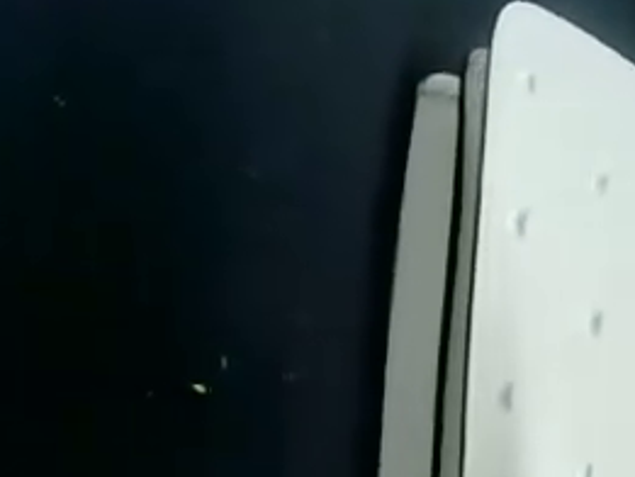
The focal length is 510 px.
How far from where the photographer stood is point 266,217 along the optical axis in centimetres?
16.3

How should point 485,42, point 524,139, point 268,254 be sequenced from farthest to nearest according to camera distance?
point 485,42 > point 268,254 > point 524,139

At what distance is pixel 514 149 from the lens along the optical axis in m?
0.135

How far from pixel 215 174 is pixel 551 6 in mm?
222

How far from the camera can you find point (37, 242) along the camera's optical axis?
0.133 meters

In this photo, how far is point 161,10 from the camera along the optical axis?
16.2cm

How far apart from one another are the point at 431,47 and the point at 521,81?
78 mm

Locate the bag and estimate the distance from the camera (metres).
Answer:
(589, 261), 0.137 metres

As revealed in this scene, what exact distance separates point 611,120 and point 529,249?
0.065m

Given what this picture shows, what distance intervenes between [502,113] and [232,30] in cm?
9.8

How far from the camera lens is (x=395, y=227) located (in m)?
0.182

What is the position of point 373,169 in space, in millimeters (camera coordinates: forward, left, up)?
(184, -19, 25)

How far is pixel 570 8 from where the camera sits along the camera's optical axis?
10.61 inches

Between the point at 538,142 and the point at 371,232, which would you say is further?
the point at 371,232

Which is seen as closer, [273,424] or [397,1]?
[273,424]

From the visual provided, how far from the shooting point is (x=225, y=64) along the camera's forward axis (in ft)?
0.550

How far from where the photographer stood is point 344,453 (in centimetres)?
15.5

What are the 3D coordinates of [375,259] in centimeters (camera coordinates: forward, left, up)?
(17.6, -2.0, -0.7)
